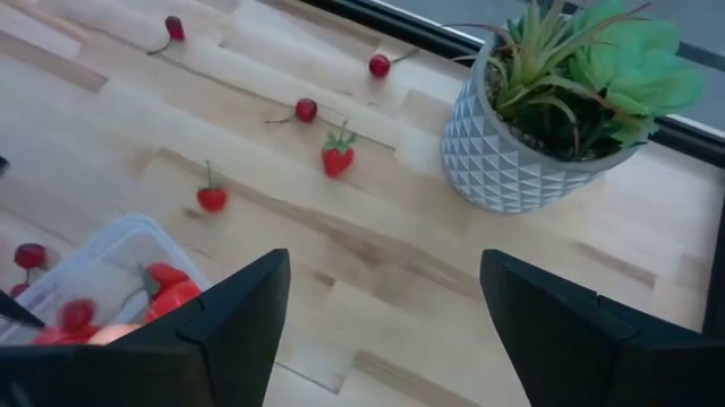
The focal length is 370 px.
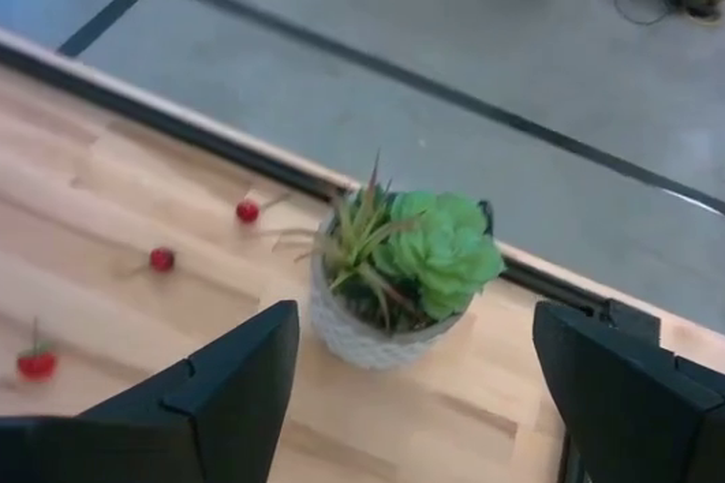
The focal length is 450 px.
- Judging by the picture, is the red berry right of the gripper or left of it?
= left
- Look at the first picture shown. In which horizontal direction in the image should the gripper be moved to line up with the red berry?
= left
